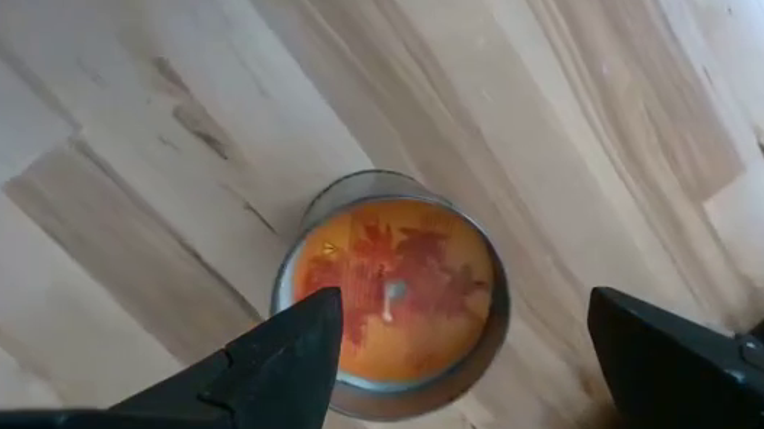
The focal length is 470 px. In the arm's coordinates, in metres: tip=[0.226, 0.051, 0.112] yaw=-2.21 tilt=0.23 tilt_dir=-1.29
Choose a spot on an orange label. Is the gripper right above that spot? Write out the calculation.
Orange label: pixel (397, 251)
Spot straight below the gripper: (441, 250)
Error right in the image ≈ -0.015 m
Error up in the image ≈ 0.000 m
Image right, in the arm's axes = (cos(yaw), sin(yaw)) = (cos(-2.21), sin(-2.21)) = (-0.597, -0.803)
Image up, in the arm's axes = (-sin(yaw), cos(yaw)) = (0.803, -0.597)
Move = error right × image right + error up × image up = -0.015 × (-0.597, -0.803) + 0.000 × (0.803, -0.597) = (0.009, 0.012) m
Goal = tip + move = (0.226, 0.051) + (0.009, 0.012) = (0.235, 0.063) m
Length of the move = √(0.009² + 0.012²) = 0.015 m
Lined up (within 0.02 m)? 0.015 < 0.02, so yes
